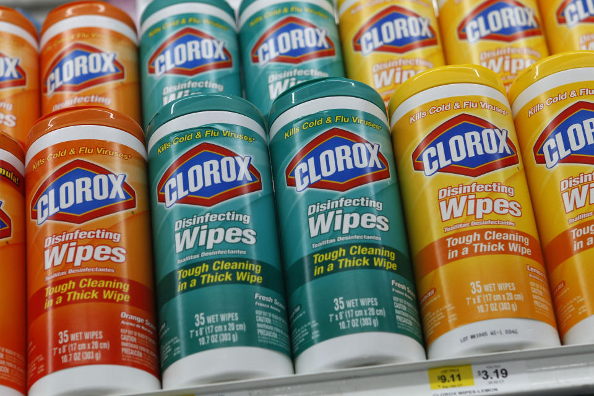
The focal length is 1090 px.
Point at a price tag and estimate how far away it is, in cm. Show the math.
Position in the image: (451, 377)
Edge pixels: (429, 378), (473, 375)
Span in the image = √((473 - 429)² + (378 - 375)²) = 44 px
True span ≈ 2.9 cm
Distance = focal length × true span / span in the image = 1090 × 2.9 / 44 = 71.8 cm
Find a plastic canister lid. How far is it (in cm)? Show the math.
Position in the image: (203, 106)
Edge pixels: (153, 117), (253, 104)
Span in the image = √((253 - 153)² + (117 - 104)²) = 101 px
True span ≈ 7.3 cm
Distance = focal length × true span / span in the image = 1090 × 7.3 / 101 = 78.8 cm
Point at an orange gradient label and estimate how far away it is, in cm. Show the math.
Position in the image: (88, 252)
Edge pixels: (85, 125), (107, 380)
Span in the image = √((107 - 85)² + (380 - 125)²) = 256 px
True span ≈ 17.5 cm
Distance = focal length × true span / span in the image = 1090 × 17.5 / 256 = 74.5 cm
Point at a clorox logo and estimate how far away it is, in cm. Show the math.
Position in the image: (465, 148)
Edge pixels: (413, 152), (513, 145)
Span in the image = √((513 - 413)² + (152 - 145)²) = 100 px
True span ≈ 7.1 cm
Distance = focal length × true span / span in the image = 1090 × 7.1 / 100 = 77.4 cm
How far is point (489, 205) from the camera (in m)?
0.755
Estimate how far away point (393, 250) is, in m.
0.752
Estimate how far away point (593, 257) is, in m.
0.739
